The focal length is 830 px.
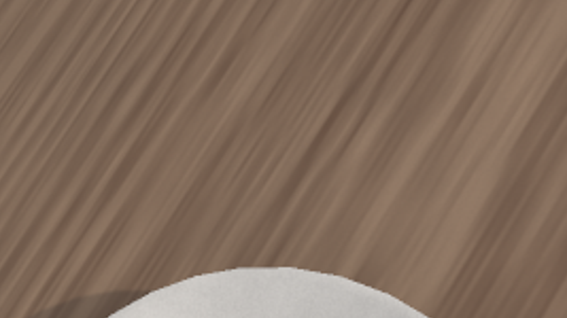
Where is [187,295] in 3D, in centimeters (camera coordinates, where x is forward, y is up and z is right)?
(22.8, -3.8, -2.7)

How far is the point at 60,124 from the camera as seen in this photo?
0.956ft

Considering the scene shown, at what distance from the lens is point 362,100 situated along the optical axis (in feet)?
0.85

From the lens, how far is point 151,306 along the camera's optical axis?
0.751 ft

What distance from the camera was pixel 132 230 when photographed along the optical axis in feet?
0.87

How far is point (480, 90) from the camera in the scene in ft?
0.82

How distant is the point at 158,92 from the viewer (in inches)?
11.19

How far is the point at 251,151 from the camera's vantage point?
0.867ft

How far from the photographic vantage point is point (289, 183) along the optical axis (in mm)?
256

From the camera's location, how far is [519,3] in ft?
0.84
